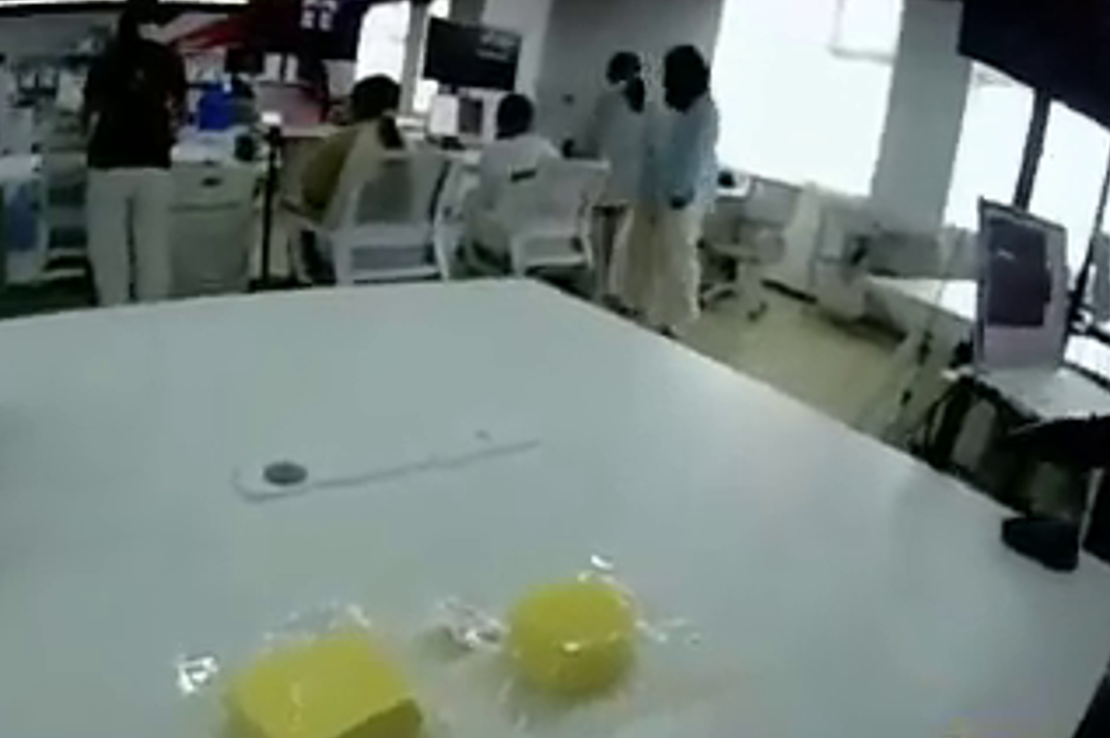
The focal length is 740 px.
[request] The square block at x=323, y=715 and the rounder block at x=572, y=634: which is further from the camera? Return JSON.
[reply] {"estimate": "rounder block"}
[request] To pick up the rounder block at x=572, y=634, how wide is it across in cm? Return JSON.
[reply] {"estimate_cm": 8}
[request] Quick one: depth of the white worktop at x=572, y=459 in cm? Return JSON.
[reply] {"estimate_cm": 74}
